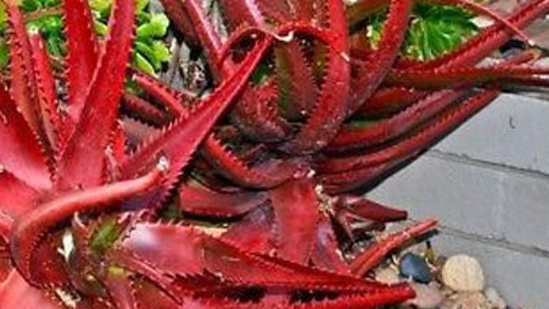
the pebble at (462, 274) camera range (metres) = 2.55
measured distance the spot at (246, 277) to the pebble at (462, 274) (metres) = 0.57
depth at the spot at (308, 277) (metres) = 2.06
